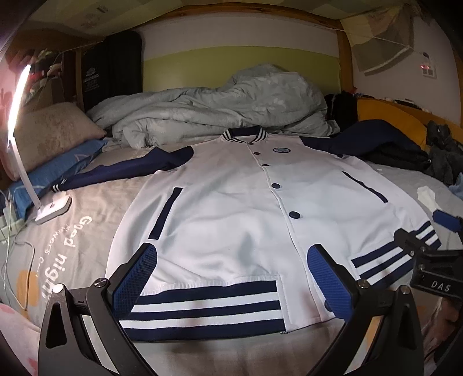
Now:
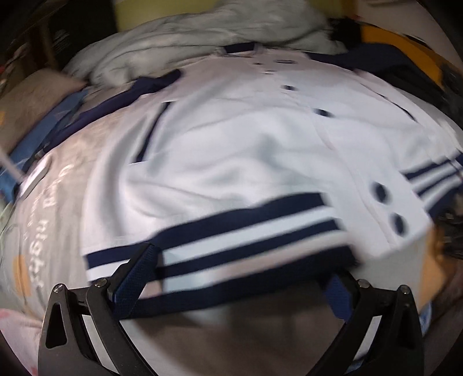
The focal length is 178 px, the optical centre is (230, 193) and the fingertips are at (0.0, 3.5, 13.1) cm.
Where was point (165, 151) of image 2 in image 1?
[173, 235]
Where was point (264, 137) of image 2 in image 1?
[245, 236]
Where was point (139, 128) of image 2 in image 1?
[154, 207]
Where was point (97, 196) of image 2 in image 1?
[120, 256]
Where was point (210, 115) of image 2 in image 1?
[210, 209]
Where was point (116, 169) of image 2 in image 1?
[134, 238]
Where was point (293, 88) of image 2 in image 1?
[279, 186]
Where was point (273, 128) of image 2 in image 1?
[252, 229]
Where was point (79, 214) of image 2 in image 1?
[103, 265]
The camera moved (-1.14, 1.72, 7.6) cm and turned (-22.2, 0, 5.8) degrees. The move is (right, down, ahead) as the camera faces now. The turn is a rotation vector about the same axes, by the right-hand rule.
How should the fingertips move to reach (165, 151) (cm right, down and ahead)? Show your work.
Match in image 1: (173, 235)
Lens distortion: too large to triangulate
Depth by eye ≈ 17.6 cm
Right of the camera ≈ -6.9 cm
Down from the camera ≈ -4.4 cm
Offset = (right, down, depth) - fingertips = (-6.9, -4.4, 17.6) - (0.0, 3.5, 13.1) = (-6.9, -7.9, 4.5) cm
Between the fingers? no
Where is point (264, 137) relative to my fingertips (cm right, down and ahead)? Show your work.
Match in image 1: (245, 236)
Lens distortion: too large to triangulate
Depth by eye ≈ 16.1 cm
Right of the camera ≈ 3.2 cm
Down from the camera ≈ -5.3 cm
Offset = (right, down, depth) - fingertips = (3.2, -5.3, 16.1) - (0.0, 3.5, 13.1) = (3.2, -8.8, 3.0) cm
Between the fingers? no
